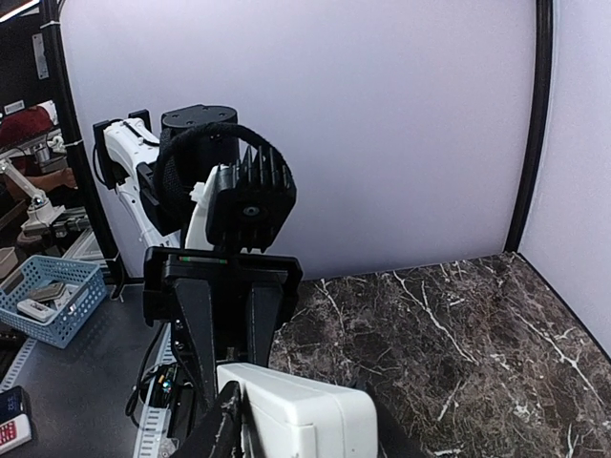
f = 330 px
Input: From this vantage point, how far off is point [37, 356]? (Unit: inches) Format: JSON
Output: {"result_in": 20.0}
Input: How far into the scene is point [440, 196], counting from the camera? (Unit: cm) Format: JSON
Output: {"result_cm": 68.6}
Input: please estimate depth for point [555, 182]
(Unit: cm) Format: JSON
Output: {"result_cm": 58.3}
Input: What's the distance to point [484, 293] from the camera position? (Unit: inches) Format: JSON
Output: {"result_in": 23.9}
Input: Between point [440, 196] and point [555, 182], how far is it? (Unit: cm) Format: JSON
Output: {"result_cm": 28.9}
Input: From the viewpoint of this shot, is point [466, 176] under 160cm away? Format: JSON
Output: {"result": true}
